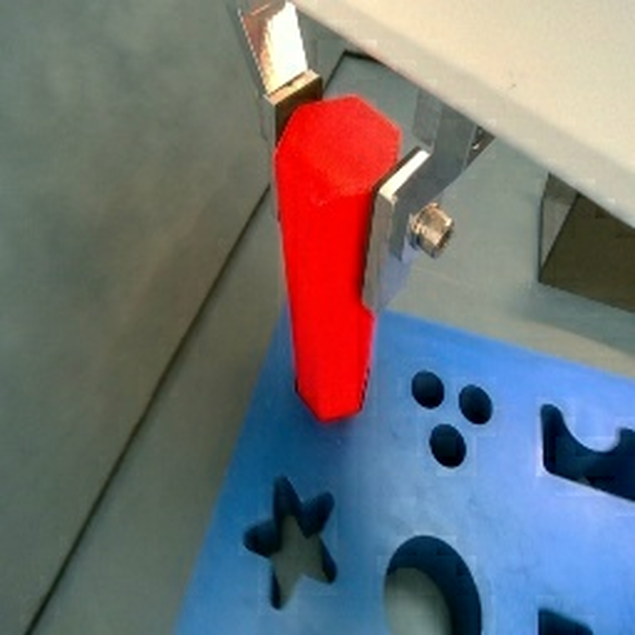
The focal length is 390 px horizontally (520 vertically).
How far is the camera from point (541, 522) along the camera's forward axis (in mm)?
181

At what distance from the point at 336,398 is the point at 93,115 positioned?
230 millimetres

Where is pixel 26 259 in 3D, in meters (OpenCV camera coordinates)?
(-0.171, -0.028, 0.232)

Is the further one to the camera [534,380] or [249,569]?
[534,380]

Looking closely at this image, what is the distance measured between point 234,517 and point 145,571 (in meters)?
0.082

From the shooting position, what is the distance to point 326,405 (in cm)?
19.2

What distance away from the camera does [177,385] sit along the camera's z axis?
0.935ft

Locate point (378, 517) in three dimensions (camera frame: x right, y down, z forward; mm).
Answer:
(33, 71, 186)

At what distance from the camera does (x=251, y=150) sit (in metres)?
0.369

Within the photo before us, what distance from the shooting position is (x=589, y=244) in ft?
0.934

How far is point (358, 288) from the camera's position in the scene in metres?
0.141

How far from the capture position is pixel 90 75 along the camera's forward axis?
0.273 meters

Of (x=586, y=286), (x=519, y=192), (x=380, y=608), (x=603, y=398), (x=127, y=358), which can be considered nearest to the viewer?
(x=380, y=608)

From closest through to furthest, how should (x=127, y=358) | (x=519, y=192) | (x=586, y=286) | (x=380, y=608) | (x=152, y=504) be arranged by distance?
(x=380, y=608) → (x=152, y=504) → (x=127, y=358) → (x=586, y=286) → (x=519, y=192)

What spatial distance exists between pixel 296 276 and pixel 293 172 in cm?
3.2

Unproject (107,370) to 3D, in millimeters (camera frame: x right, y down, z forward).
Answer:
(-134, 25, 256)

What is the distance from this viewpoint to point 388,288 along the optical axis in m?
0.130

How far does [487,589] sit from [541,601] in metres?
0.023

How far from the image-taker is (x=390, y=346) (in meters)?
0.232

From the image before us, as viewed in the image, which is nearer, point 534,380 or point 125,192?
point 534,380

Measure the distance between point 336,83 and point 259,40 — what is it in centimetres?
39.6

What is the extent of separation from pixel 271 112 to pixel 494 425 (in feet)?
0.531

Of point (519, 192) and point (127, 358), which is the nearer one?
point (127, 358)
